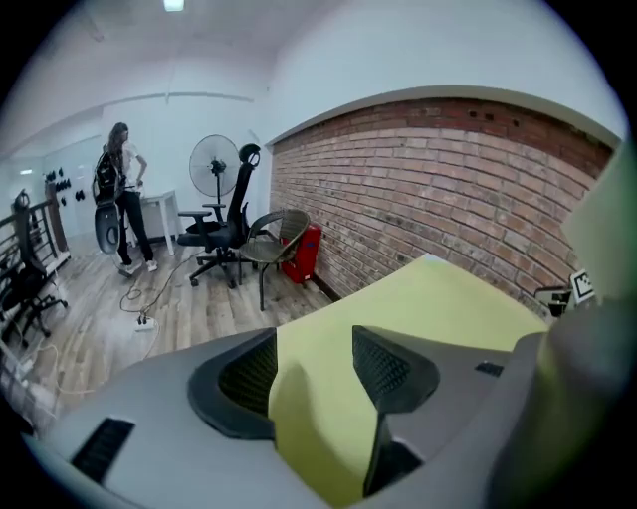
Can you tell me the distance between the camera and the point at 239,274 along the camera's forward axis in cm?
131.1

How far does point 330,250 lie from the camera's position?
4.180ft

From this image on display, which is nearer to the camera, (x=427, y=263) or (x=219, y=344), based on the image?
(x=219, y=344)

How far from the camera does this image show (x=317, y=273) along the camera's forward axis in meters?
1.505

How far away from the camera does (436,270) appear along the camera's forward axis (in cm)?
34.9

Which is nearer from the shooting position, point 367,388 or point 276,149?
point 367,388

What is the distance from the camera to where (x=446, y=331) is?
6.66 inches

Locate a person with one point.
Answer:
[125, 204]

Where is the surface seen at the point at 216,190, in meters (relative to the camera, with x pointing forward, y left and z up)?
(1.787, 1.383, 0.904)

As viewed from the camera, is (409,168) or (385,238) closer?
(409,168)

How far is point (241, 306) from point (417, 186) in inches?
56.32

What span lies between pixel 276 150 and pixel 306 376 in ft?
8.342

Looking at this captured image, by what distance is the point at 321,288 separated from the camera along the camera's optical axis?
145.3 centimetres

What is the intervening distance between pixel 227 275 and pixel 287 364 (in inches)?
55.06

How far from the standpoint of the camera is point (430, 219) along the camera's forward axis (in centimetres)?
61.8

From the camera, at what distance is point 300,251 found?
1330 millimetres

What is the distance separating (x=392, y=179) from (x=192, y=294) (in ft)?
5.715

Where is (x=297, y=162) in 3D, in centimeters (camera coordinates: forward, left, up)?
(152.0, 20.7, 103.5)
